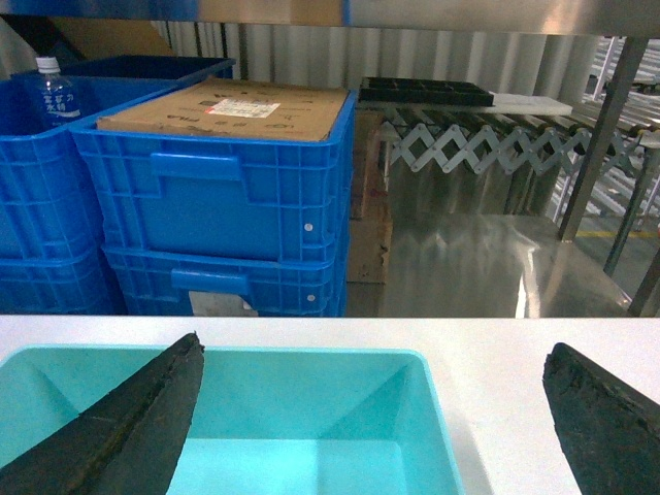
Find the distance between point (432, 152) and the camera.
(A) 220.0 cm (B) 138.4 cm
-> B
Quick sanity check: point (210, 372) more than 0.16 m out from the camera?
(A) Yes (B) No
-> A
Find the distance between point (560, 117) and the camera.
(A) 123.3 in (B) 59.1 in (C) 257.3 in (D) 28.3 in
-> B
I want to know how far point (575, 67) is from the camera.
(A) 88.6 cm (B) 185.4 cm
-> B
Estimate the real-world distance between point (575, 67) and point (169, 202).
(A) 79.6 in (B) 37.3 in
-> A
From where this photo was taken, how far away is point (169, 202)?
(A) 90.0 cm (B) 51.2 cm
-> B
